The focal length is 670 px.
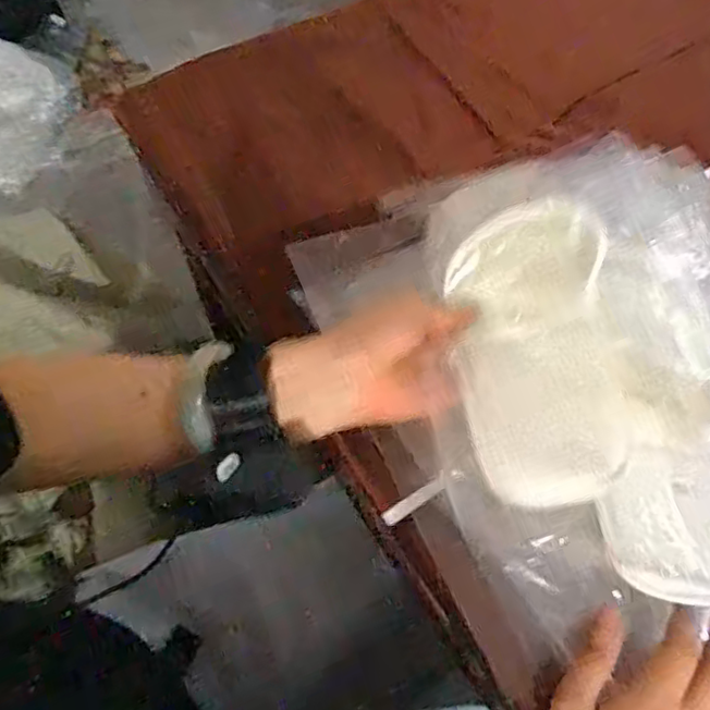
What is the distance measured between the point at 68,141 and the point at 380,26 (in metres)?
1.113

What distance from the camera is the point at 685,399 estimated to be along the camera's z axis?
0.456 meters

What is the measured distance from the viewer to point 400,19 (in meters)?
0.722

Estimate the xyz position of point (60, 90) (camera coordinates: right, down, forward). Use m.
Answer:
(-0.665, -0.605, 1.525)

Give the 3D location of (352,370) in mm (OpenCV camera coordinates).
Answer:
(0, 8, 379)

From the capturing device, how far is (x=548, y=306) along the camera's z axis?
1.390ft

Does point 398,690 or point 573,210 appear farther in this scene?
point 398,690

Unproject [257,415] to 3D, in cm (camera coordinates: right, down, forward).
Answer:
(-5.3, 3.2, 37.8)

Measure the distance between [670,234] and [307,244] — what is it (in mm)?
291

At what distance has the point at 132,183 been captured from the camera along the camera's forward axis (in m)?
1.716

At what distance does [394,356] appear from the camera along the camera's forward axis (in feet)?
1.277

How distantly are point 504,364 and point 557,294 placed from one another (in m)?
0.056

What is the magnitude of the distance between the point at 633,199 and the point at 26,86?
56.45 inches

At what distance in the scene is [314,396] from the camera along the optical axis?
376 millimetres

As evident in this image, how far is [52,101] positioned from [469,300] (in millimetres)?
1426

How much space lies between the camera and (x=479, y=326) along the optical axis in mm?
427

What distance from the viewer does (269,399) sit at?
1.236 ft

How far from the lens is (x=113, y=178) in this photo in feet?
5.573

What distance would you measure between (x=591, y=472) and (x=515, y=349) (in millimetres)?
95

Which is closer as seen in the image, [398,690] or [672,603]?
[672,603]
